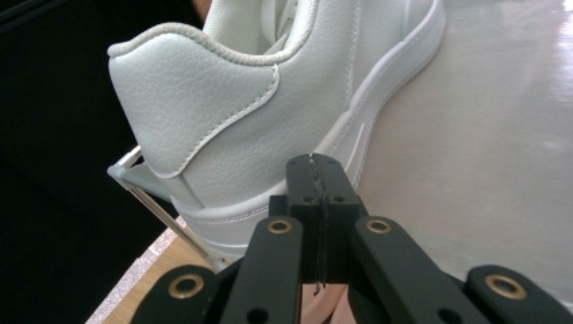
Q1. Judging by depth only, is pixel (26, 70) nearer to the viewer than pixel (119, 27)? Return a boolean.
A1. True

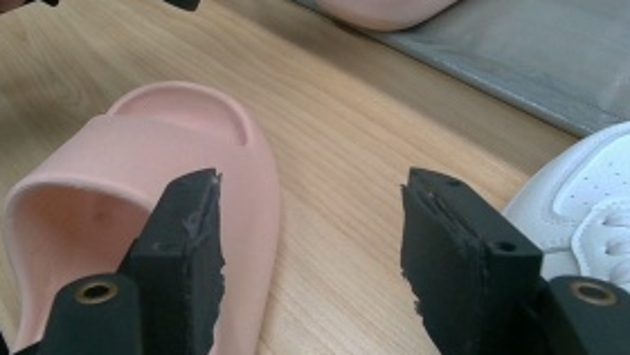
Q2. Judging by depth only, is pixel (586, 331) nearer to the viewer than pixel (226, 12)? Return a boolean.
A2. True

